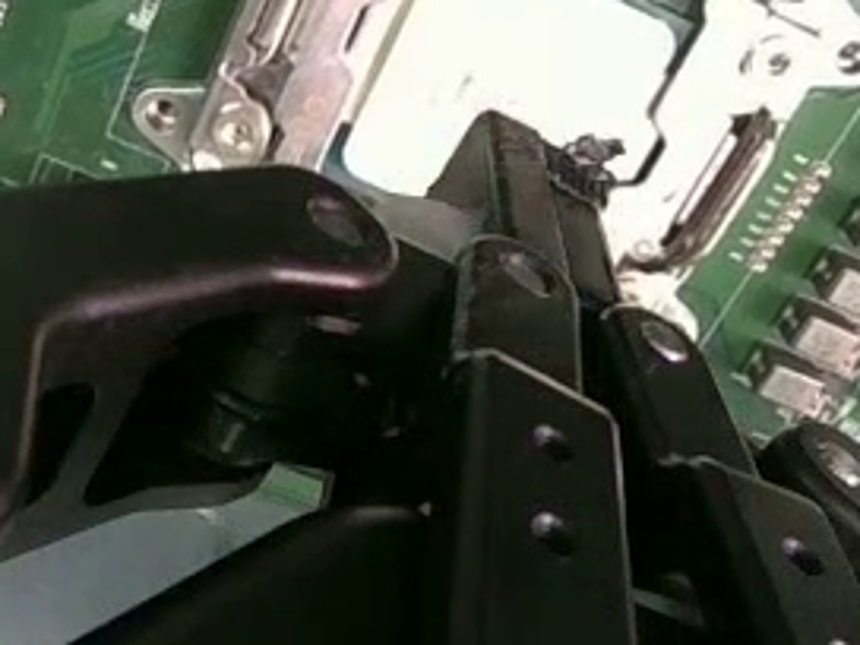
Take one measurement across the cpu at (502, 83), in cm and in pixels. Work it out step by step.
True size ≈ 4.2 cm
Edge pixels: (390, 46), (651, 133)
Apparent size = sqrt((651 - 390)^2 + (133 - 46)^2) = 275 px
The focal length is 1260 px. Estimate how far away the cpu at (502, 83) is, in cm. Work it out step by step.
Depth = focal length * true size / apparent size = 1260 * 4.2 / 275 = 19.2 cm
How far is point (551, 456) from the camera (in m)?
0.09
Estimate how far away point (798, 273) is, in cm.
21.3
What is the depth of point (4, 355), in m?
0.08
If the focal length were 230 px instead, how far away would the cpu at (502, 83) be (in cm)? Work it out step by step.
Depth = focal length * true size / apparent size = 230 * 4.2 / 275 = 3.5 cm
